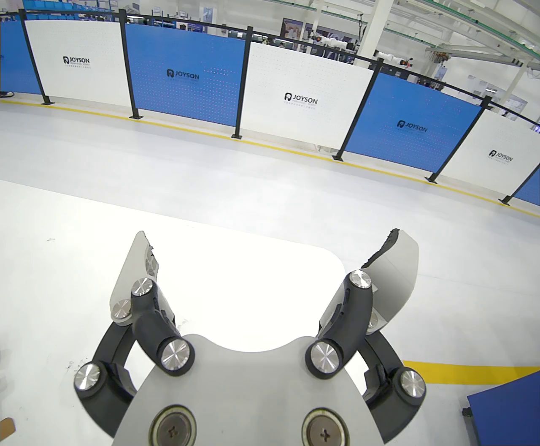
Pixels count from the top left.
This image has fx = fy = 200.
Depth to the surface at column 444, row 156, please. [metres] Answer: The depth is 2.465 m.
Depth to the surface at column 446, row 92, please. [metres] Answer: The depth is 2.128 m.
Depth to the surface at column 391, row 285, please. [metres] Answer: The depth is 0.082 m.
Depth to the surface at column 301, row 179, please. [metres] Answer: The depth is 2.104 m.
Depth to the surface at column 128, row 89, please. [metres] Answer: The depth is 2.441 m.
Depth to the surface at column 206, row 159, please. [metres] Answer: The depth is 2.103 m.
